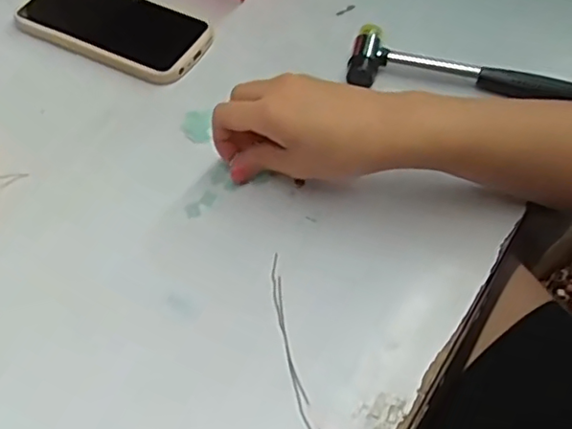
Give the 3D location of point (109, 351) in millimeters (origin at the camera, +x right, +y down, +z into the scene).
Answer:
(-105, 82, 369)

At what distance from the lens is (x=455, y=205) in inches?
17.56

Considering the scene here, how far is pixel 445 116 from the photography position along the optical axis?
38.2 centimetres

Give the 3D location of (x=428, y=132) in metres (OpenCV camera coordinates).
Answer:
(0.088, -0.051, 0.380)

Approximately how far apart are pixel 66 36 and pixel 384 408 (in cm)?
39.1

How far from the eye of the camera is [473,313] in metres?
0.39

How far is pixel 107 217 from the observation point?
1.387ft

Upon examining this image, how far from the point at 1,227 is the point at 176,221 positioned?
0.385ft

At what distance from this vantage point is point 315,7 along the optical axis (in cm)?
57.1

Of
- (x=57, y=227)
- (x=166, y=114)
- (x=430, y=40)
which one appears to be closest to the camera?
(x=57, y=227)

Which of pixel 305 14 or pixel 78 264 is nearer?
pixel 78 264

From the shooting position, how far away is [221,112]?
1.352 feet

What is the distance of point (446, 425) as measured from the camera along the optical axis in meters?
0.46

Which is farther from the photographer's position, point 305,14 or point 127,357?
point 305,14

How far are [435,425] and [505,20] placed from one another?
0.45 metres

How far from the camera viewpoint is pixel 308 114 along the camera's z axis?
38.5cm

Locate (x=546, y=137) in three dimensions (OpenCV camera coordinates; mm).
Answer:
(164, -49, 386)

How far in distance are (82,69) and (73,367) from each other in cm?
27.2

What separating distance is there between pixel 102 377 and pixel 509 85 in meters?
0.38

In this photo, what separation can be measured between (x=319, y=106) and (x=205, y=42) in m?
0.19

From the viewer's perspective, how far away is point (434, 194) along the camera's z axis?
0.44 m

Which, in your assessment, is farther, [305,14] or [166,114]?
[305,14]

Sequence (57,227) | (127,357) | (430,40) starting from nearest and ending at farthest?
(127,357) < (57,227) < (430,40)
